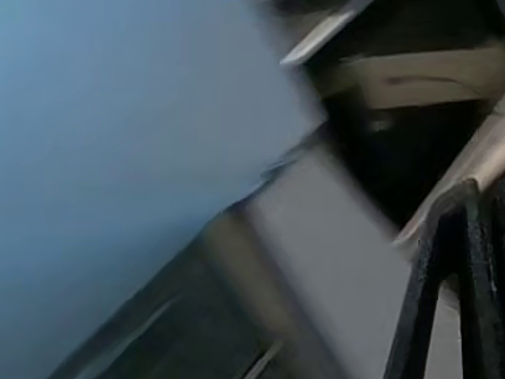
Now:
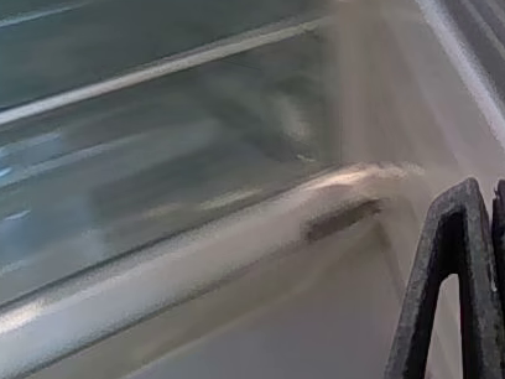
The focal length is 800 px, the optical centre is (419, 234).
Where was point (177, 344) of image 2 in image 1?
out of view
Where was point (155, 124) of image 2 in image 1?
out of view
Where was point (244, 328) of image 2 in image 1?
out of view
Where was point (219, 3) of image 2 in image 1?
out of view
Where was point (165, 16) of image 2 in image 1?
out of view
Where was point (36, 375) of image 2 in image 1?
out of view
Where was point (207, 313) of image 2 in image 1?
out of view
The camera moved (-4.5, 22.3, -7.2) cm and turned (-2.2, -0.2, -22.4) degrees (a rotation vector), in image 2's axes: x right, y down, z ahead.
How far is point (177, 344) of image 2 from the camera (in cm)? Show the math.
Same point in image 1: out of view, so can't triangulate
Depth by eye ≈ 72.2 cm
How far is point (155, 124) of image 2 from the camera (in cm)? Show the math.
Same point in image 1: out of view, so can't triangulate
Depth by eye ≈ 70.8 cm
